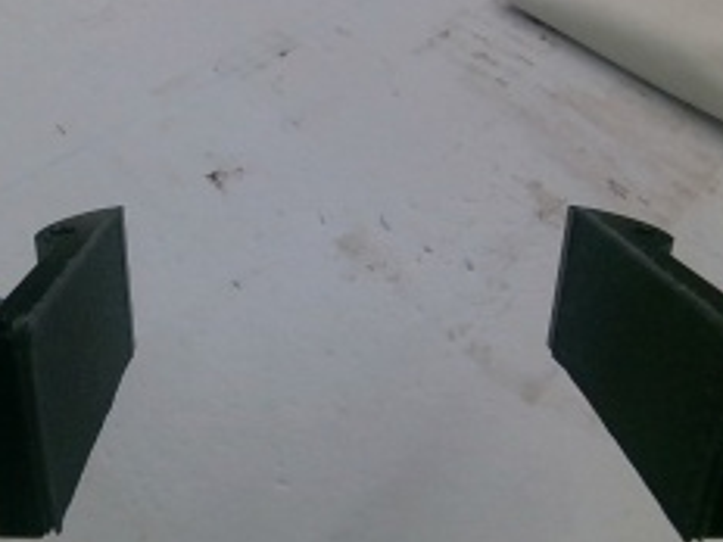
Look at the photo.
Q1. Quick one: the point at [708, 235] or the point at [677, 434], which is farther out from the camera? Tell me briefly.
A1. Farther: the point at [708, 235]

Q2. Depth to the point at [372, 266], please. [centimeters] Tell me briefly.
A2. About 21.2 cm from the camera.

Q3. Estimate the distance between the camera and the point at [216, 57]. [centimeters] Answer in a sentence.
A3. The camera is 26.1 cm from the point at [216, 57].

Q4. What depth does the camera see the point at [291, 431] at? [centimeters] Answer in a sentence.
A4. It's roughly 17.5 cm from the lens.

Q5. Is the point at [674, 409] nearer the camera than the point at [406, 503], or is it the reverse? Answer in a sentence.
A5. The point at [674, 409] is closer.

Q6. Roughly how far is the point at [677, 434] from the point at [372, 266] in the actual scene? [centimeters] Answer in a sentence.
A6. It comes to 13.2 cm.

